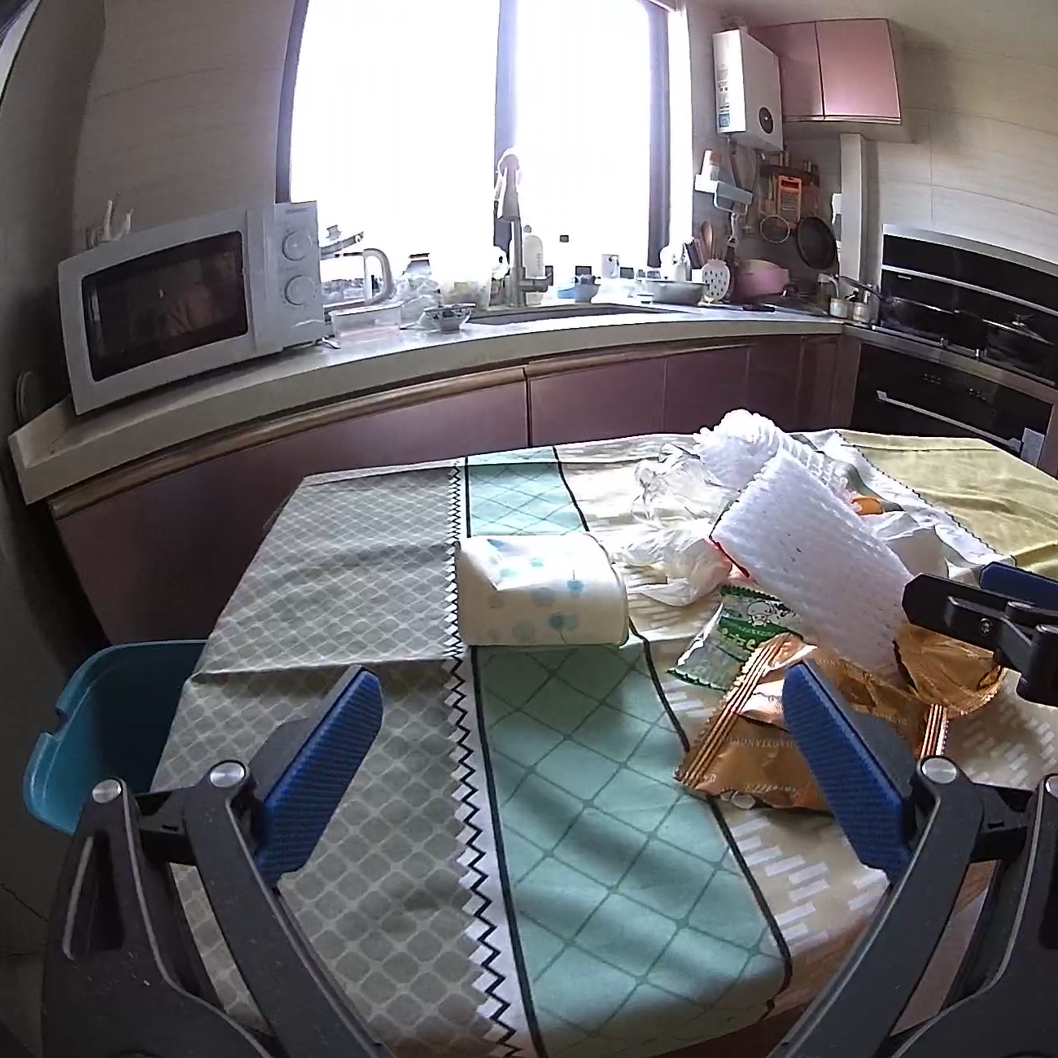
[request] For my lab report, what is the width of the paper cup? Roughly is fine.
[reply] ~77 millimetres
[request] Give an estimate of the distance between the paper cup @ (x=539, y=593) and the green packet @ (x=725, y=643). Roughly is fine.
[reply] ~92 millimetres
[request] Which is further into the scene, the paper cup or the desk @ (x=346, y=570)?
[reply] the desk
[request] What's the distance from my viewpoint to the green packet? Roughly is fine.
[reply] ~230 millimetres
